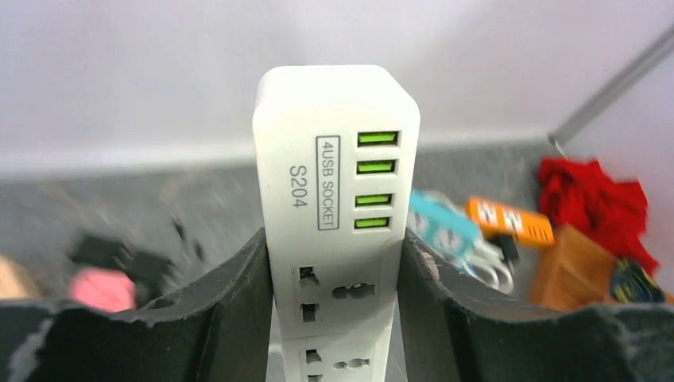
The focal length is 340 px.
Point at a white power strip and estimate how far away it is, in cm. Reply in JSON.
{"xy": [335, 119], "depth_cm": 9.4}
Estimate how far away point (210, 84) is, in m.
0.457
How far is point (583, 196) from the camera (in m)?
0.614
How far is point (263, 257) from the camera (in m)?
0.111
